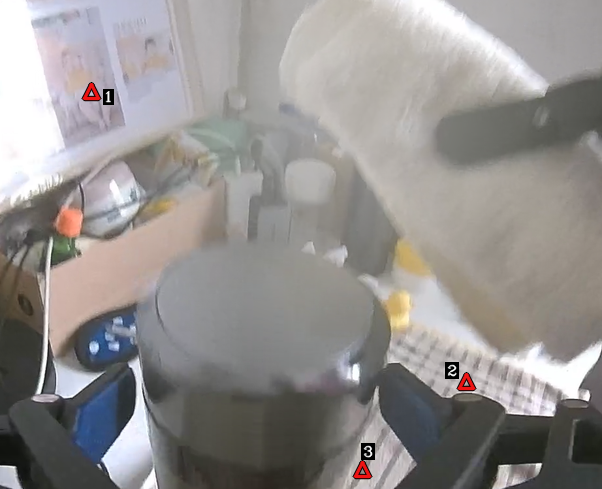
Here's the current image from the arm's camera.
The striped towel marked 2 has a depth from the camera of 45.8 cm.
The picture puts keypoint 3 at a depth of 35.8 cm.
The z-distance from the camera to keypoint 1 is 52.1 cm.
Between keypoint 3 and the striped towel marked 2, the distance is 15.9 cm.
